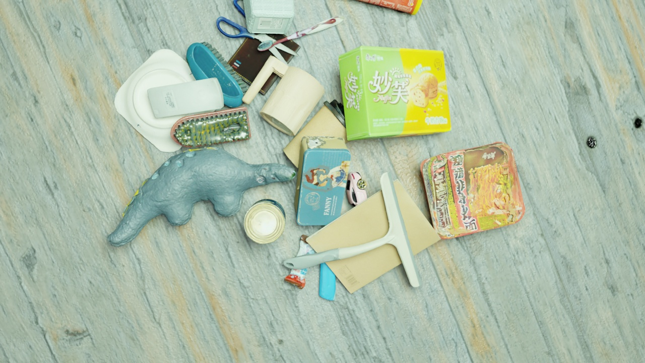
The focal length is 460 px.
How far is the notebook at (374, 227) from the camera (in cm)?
88.5
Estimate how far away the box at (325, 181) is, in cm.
86.2
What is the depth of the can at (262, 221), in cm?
86.6
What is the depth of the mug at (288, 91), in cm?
87.0
